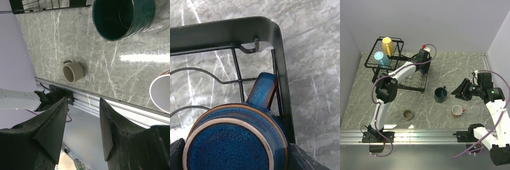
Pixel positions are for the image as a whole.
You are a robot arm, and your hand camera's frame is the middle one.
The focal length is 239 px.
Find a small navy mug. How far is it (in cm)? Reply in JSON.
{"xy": [235, 165], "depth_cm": 12.3}
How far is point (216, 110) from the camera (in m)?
0.130
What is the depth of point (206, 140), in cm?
12.3
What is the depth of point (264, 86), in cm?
17.0
